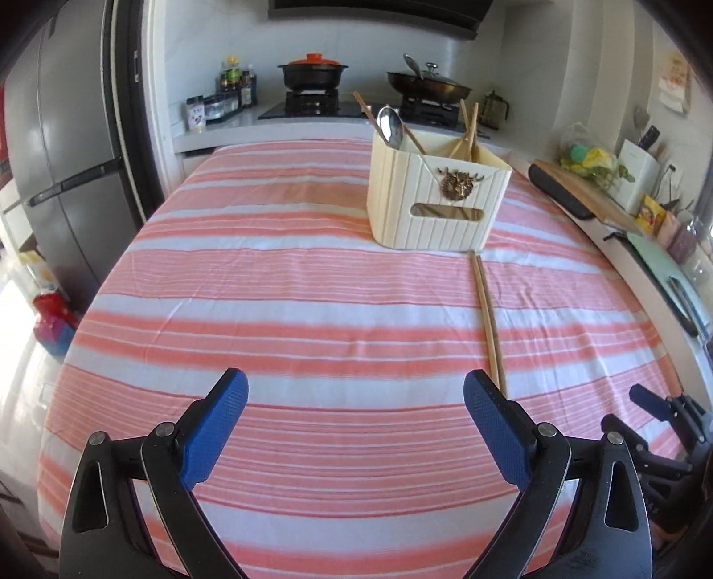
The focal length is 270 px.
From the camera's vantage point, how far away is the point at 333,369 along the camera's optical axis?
21.9cm

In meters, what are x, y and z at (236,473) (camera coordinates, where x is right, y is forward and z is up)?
(-0.082, 0.150, -0.125)

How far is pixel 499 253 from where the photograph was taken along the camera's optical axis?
35.2 centimetres

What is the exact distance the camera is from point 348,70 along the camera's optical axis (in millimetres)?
920

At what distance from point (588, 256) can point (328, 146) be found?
64.3cm

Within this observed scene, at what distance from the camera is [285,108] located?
0.76 metres

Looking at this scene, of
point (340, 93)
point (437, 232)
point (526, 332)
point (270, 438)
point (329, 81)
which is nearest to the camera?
point (270, 438)

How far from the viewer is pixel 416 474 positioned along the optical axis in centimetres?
16.1

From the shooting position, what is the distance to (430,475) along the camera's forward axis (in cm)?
16.0

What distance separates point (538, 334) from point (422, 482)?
0.21 m

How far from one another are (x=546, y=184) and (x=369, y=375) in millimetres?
687

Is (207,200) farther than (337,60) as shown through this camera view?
No

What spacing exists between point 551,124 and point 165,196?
133.3 cm

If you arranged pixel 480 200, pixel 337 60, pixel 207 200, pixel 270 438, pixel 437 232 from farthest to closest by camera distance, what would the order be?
pixel 337 60
pixel 207 200
pixel 437 232
pixel 480 200
pixel 270 438

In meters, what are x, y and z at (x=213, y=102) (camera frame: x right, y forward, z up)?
(-0.444, 0.627, 0.609)

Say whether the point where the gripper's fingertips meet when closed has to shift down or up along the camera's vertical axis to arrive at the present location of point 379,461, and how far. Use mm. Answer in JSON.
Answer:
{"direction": "down", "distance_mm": 83}

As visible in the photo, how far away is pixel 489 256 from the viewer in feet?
1.13

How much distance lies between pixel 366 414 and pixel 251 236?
0.848ft

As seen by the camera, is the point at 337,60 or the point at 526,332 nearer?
the point at 526,332

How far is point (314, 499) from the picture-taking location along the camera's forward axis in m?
0.14

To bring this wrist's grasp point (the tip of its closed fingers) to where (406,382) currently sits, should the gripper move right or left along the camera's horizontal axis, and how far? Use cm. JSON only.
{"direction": "right", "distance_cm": 4.3}

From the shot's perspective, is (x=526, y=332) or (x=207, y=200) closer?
(x=526, y=332)

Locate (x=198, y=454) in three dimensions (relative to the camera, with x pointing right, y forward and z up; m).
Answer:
(-0.048, 0.064, -0.049)

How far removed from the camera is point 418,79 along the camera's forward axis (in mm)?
677

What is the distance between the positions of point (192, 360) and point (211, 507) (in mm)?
129

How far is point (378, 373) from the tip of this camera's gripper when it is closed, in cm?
9.6

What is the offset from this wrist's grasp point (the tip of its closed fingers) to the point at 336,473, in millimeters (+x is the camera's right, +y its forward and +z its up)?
(-12, 30, -88)
